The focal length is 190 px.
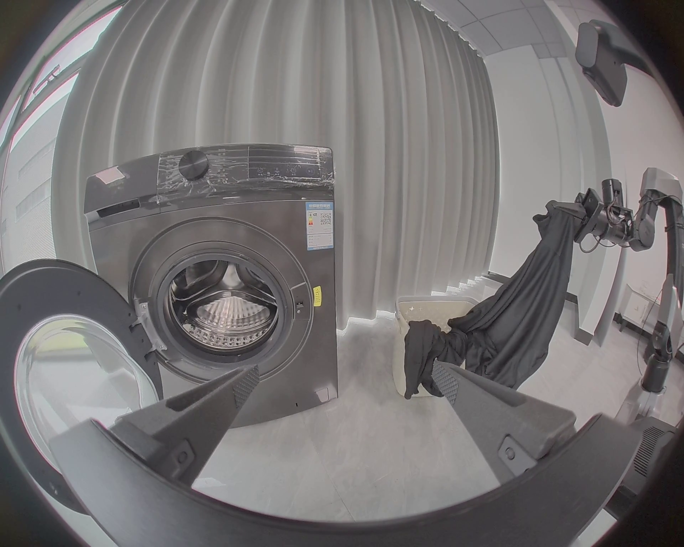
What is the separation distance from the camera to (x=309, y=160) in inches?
14.16

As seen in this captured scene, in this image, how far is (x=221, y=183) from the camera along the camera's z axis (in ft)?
0.967

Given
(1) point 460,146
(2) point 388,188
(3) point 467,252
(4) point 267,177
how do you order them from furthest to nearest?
(3) point 467,252
(1) point 460,146
(2) point 388,188
(4) point 267,177

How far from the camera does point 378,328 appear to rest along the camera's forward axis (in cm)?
112.8

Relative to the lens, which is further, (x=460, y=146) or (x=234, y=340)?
(x=460, y=146)

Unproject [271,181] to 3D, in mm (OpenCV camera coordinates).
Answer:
(-141, -184, 335)

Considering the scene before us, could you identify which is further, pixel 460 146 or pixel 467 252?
pixel 467 252

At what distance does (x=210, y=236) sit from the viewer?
12.80 inches

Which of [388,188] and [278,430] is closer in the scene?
[278,430]

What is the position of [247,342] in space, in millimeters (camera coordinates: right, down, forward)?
(-277, 205, 491)

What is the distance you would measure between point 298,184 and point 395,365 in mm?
746

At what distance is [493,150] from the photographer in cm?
141.0

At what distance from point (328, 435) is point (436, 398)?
17.82 inches

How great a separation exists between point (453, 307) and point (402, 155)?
875 mm

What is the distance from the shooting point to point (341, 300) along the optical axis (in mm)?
1026

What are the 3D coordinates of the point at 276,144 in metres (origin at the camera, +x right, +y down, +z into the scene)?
(-0.136, -0.271, 0.327)

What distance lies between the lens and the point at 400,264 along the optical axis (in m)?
1.137

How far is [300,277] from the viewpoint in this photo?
43.8cm

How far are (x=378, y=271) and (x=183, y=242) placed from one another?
0.958 meters

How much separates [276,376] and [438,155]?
5.053 ft

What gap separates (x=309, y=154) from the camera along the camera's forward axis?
358 mm

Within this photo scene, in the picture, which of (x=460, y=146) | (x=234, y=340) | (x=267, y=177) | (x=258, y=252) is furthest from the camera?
(x=460, y=146)

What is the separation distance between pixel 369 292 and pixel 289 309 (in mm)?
747
